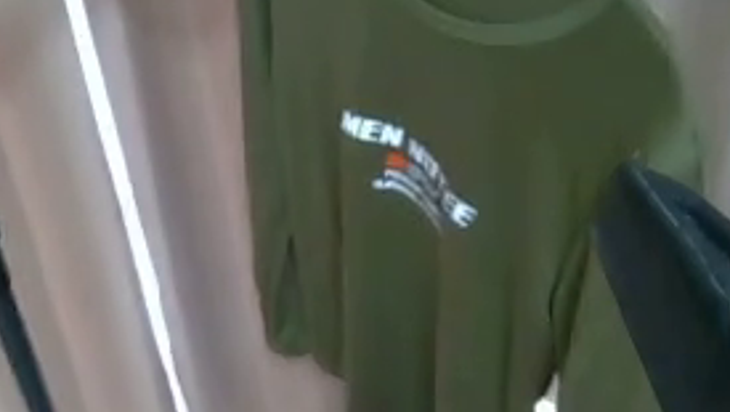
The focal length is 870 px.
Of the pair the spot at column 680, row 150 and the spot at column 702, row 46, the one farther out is the spot at column 702, row 46.
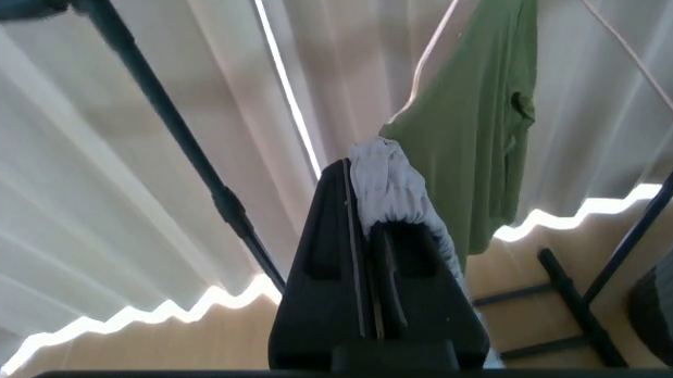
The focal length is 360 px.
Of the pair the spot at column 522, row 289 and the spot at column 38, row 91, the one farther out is the spot at column 522, row 289.
